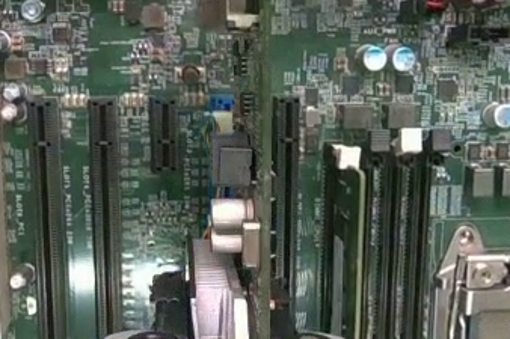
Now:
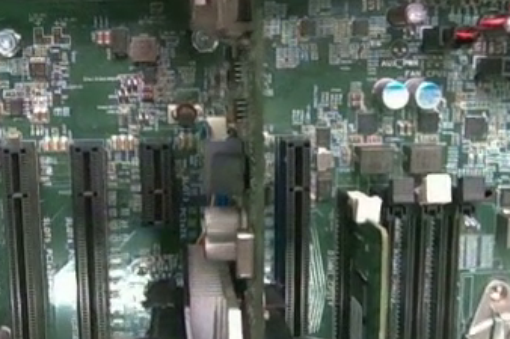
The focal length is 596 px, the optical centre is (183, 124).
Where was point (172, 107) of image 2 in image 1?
[178, 69]
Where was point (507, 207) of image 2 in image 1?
[474, 160]
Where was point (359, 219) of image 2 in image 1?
[342, 166]
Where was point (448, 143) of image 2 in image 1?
[422, 103]
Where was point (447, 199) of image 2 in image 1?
[418, 149]
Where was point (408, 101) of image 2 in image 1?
[386, 63]
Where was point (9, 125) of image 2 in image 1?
[34, 83]
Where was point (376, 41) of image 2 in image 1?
[359, 11]
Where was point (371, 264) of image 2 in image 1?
[352, 205]
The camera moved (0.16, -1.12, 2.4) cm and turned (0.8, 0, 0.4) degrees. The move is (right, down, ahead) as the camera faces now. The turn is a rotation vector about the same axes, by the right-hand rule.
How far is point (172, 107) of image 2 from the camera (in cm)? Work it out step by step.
In image 1: (178, 69)
Lens distortion: small
Corrected for the turn = (178, 69) rotated by (-0.8, 0, -0.4) degrees = (178, 77)
Disparity in y = 77 - 107 = -30 px
Pixels from centre = 77 - 124 = -47 px
Depth = (focal length * move down - pixels from centre * move ahead) / disparity = (596 * (-1.12) - (-47) * 2.4) / (-30) = (-667.52 - (-112.8)) / (-30) = -554.72 / (-30) = 18.5 cm
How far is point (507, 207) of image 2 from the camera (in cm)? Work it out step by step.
In image 1: (474, 160)
Lens distortion: small
Corrected for the turn = (474, 160) rotated by (-0.8, 0, -0.4) degrees = (475, 166)
Disparity in y = 166 - 207 = -41 px
Pixels from centre = 166 - 124 = 42 px
Depth = (focal length * move down - pixels from centre * move ahead) / disparity = (596 * (-1.12) - 42 * 2.4) / (-41) = (-667.52 - 100.8) / (-41) = -768.32 / (-41) = 18.7 cm
